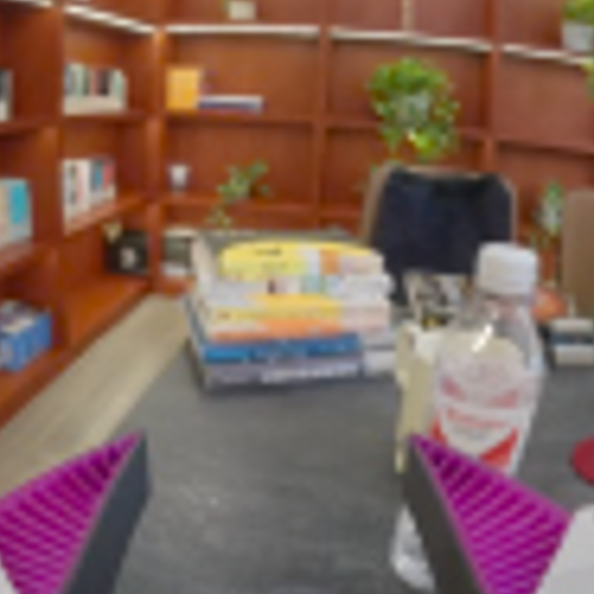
Point to a dark grey desk, then give the depth in meters. Answer "unknown" if you can't see it.
(290, 520), 0.4 m
What is the distance between the camera and the point at (86, 54)? Round it.
I'd estimate 2.2 m.
